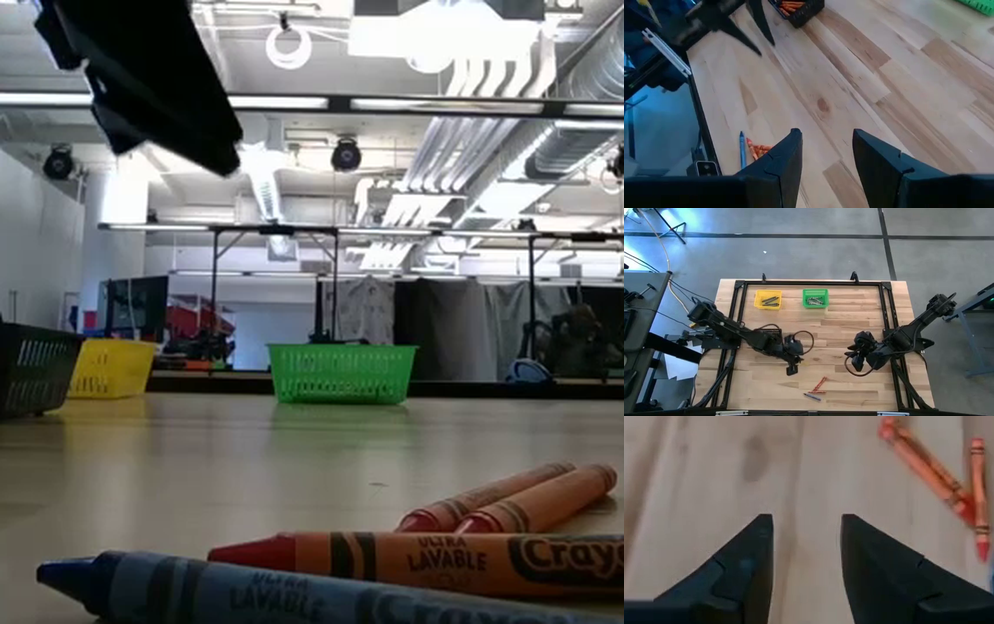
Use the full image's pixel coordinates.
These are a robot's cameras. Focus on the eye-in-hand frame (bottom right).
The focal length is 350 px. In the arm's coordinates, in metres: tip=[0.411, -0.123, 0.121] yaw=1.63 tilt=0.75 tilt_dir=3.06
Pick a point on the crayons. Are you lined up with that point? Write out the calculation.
Crayons: pixel (940, 474)
Going straight down, the gripper lands at: (768, 575)
Gap right in the picture ≈ 0.123 m
Gap up in the picture ≈ 0.071 m
Picture right, in the arm's axes = (cos(yaw), sin(yaw)) = (cos(1.63), sin(1.63)) = (-0.059, 0.998)
Picture up, in the arm's axes = (-sin(yaw), cos(yaw)) = (-0.998, -0.059)
Move = gap right × picture right + gap up × picture up = 0.123 × (-0.059, 0.998) + 0.071 × (-0.998, -0.059) = (-0.078, 0.119) m
Goal = tip + move = (0.411, -0.123) + (-0.078, 0.119) = (0.333, -0.004) m
Distance to move = √((-0.078)² + 0.119²) = 0.142 m
Lined up (within 0.02 m)? 0.142 ≥ 0.02, so no
